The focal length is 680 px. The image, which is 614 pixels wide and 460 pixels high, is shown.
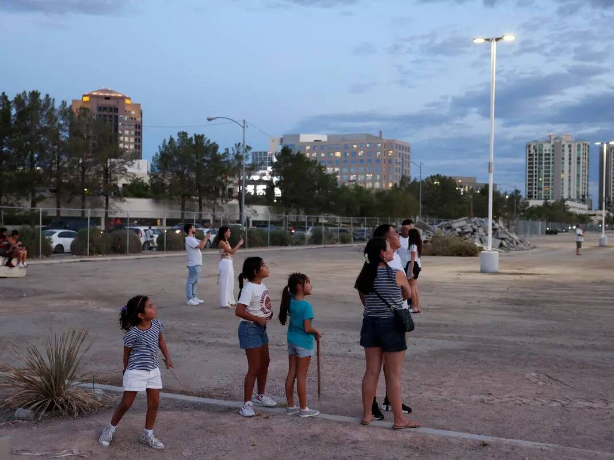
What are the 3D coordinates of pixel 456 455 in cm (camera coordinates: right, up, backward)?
(114, -172, -522)

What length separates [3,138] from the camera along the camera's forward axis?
50.6 m

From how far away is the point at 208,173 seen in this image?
69.4 m

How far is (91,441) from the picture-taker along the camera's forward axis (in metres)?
5.44

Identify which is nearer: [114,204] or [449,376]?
[449,376]

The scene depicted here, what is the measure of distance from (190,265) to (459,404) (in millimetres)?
8620

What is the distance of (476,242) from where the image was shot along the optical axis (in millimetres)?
41893

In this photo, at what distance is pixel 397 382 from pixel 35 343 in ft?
19.9

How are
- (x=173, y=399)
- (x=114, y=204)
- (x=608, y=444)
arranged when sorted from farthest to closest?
(x=114, y=204) > (x=173, y=399) > (x=608, y=444)

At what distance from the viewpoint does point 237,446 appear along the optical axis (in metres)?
5.39

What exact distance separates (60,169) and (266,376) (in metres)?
50.6

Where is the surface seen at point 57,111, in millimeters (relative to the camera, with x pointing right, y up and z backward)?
(-19997, 9490, -54776)

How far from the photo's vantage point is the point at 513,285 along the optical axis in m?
19.8

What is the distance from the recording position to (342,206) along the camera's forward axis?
78.9m

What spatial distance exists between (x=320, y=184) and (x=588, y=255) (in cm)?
4139

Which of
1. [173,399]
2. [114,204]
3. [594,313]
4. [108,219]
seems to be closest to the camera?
[173,399]

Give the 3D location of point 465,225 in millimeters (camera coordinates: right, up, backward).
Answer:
(10456, 283, -44893)

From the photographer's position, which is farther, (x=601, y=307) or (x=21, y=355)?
(x=601, y=307)

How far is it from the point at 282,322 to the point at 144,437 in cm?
149

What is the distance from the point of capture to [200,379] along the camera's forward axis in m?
7.74

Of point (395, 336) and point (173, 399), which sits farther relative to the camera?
point (173, 399)

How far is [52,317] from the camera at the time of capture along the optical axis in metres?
12.5

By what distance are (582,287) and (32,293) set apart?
47.7 ft
